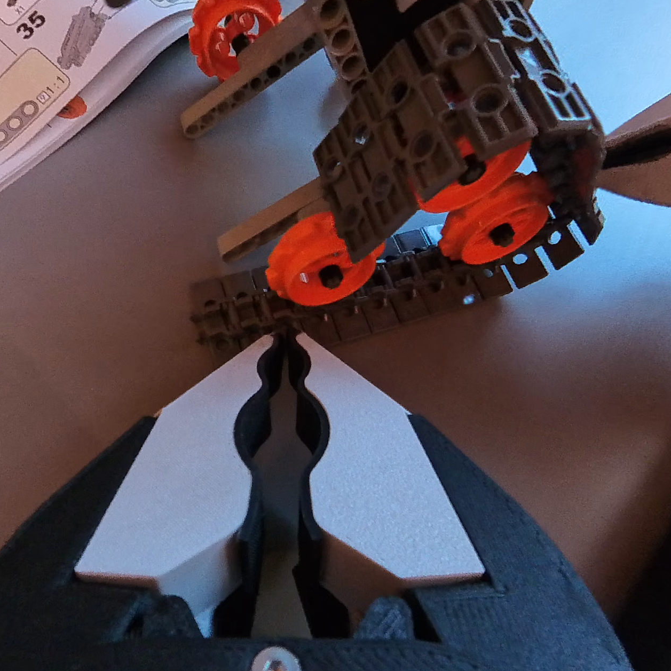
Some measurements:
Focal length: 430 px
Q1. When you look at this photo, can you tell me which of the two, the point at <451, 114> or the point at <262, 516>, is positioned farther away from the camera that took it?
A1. The point at <262, 516>

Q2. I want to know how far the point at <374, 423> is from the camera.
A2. 3.7 inches

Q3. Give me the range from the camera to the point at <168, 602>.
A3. 2.2 inches

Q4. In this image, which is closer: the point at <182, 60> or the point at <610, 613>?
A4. The point at <610, 613>

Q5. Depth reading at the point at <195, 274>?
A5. 6.5 inches

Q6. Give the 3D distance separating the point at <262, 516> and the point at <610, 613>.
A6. 4.6 inches

